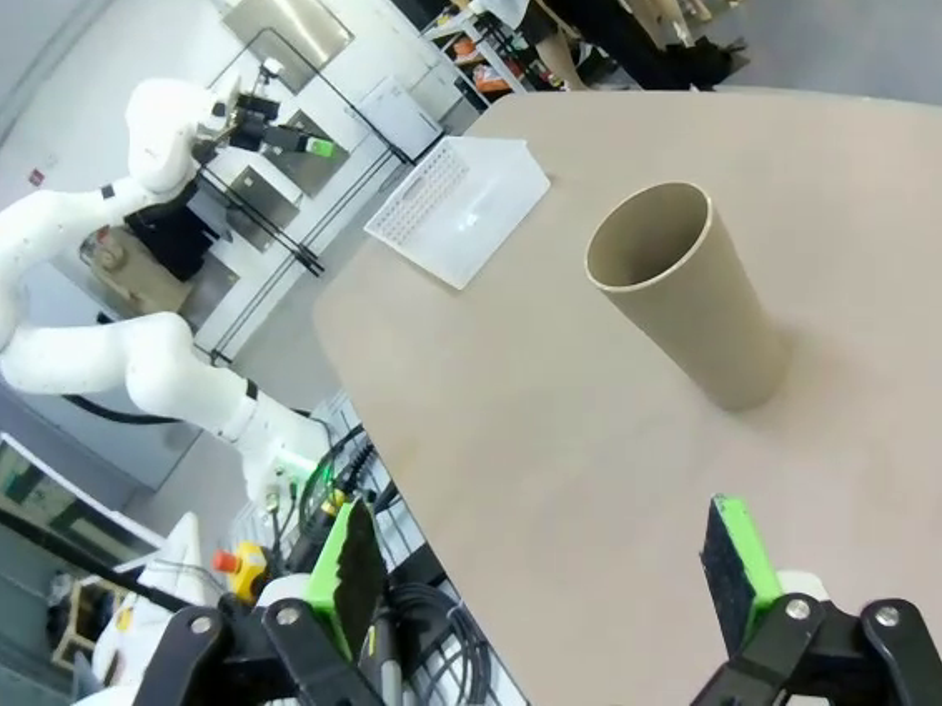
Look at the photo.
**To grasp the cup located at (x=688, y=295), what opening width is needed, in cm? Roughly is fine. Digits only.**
7

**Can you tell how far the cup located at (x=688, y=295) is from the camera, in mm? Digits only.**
328

